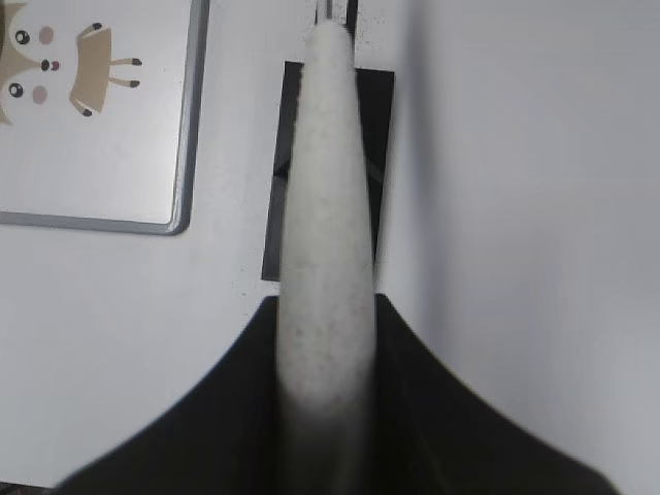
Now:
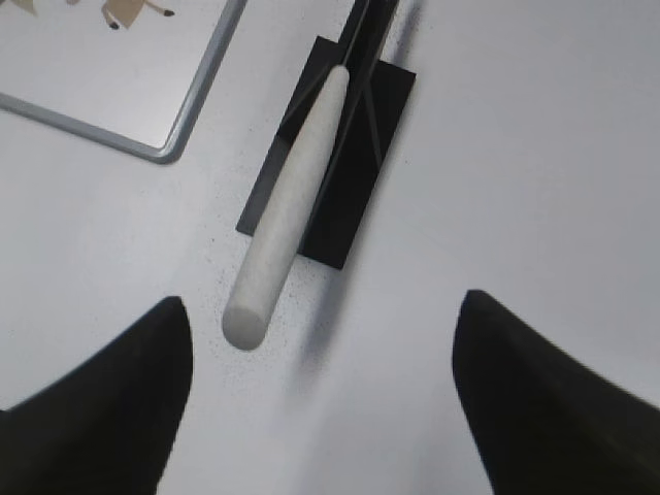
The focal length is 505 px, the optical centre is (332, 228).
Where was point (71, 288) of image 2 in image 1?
[130, 372]
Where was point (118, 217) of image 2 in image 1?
[150, 296]
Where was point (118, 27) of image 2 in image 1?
[91, 113]
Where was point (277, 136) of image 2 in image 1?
[275, 177]
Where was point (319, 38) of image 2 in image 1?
[287, 63]
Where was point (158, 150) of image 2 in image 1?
[166, 225]
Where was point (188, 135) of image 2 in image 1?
[189, 200]
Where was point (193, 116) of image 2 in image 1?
[188, 179]
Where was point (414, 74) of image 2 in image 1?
[392, 73]
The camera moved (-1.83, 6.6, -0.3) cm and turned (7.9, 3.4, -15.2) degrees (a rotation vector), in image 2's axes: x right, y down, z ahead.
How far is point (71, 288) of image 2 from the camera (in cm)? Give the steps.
In image 1: (130, 372)
Lens distortion: small
With the camera's turn undone = (130, 372) rotated by (-7.9, -3.4, 15.2) degrees = (42, 388)
Parallax in y = 388 - 288 = 100 px
Pixels from centre = 388 - 228 = 160 px
Depth = (focal length * move down - pixels from centre * move ahead) / parallax = (505 * 6.6 - 160 * (-0.3)) / 100 = (3333 - (-48)) / 100 = 3381 / 100 = 33.8 cm
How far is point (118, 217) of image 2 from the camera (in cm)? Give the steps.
In image 1: (150, 296)
Lens distortion: small
With the camera's turn undone = (150, 296) rotated by (-7.9, -3.4, 15.2) degrees = (90, 313)
Parallax in y = 313 - 217 = 96 px
Pixels from centre = 313 - 228 = 85 px
Depth = (focal length * move down - pixels from centre * move ahead) / parallax = (505 * 6.6 - 85 * (-0.3)) / 96 = (3333 - (-25.5)) / 96 = 3358.5 / 96 = 35.0 cm
